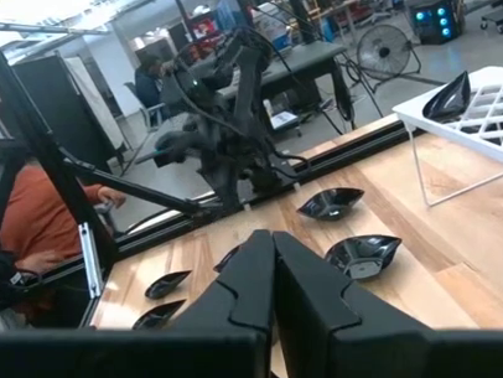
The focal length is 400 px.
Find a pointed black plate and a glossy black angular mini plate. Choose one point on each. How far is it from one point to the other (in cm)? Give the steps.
Pointed black plate: at (327, 206), depth ≈ 67.8 cm
Glossy black angular mini plate: at (162, 286), depth ≈ 68.7 cm
Gap across the image ≈ 31.2 cm
Depth gap = 68.7 − 67.8 = 0.9 cm
Total distance = √(gap across the image² + depth gap²) = √(31.2² + 0.9²) = 31.2 cm
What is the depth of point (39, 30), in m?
4.657
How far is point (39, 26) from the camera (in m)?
4.635
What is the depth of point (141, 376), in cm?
3.6
